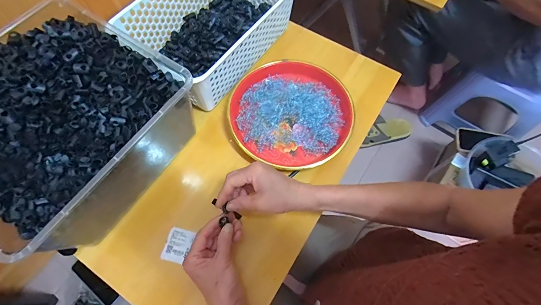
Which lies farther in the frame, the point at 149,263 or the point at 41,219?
the point at 149,263

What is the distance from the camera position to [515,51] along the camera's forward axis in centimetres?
71.0

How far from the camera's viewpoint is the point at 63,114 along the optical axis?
39.1 cm

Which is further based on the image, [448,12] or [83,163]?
[448,12]

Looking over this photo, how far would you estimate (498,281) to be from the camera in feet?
0.697

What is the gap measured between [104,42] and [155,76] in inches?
3.78

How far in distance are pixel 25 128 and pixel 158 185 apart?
0.648 feet

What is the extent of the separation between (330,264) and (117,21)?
1.813ft

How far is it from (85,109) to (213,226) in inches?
9.92

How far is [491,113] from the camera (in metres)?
1.044

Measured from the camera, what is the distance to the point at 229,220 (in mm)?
404

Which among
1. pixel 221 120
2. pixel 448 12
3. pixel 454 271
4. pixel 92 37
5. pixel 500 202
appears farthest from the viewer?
pixel 448 12

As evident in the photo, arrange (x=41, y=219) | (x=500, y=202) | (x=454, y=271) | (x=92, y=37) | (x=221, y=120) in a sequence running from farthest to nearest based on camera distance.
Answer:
1. (x=221, y=120)
2. (x=92, y=37)
3. (x=41, y=219)
4. (x=500, y=202)
5. (x=454, y=271)

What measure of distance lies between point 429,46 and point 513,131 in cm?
42.1

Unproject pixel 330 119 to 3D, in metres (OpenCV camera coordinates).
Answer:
(0.109, -0.059, 0.509)

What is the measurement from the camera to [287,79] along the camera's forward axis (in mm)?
550

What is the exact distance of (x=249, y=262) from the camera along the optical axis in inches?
18.00

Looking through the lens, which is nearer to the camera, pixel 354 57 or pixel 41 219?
pixel 41 219

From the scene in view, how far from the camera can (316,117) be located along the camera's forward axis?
50.4 centimetres

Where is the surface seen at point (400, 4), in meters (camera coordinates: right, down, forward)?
(0.365, -0.415, 0.785)

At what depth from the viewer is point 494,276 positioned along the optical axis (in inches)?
8.58

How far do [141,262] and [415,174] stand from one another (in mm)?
1058

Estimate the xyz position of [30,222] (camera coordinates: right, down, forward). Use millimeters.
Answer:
(-290, 84, 337)
